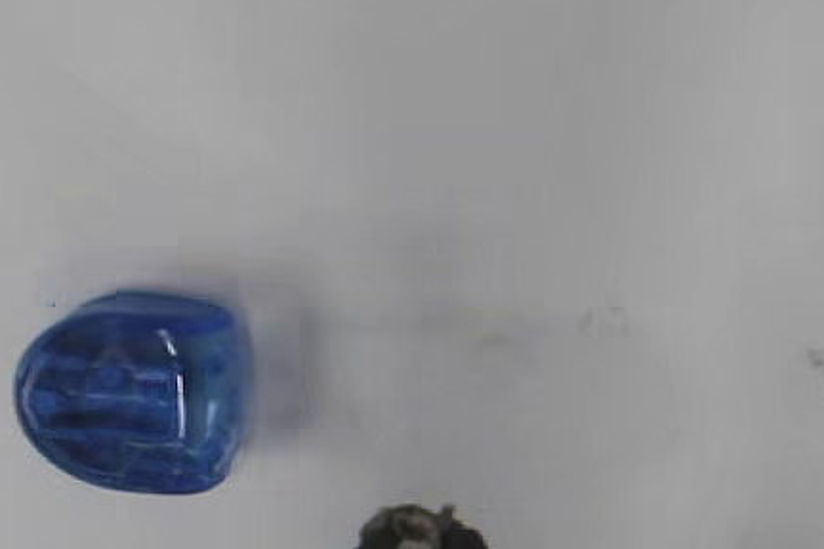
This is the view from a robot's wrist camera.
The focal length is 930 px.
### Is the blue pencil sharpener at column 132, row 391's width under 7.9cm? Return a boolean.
True

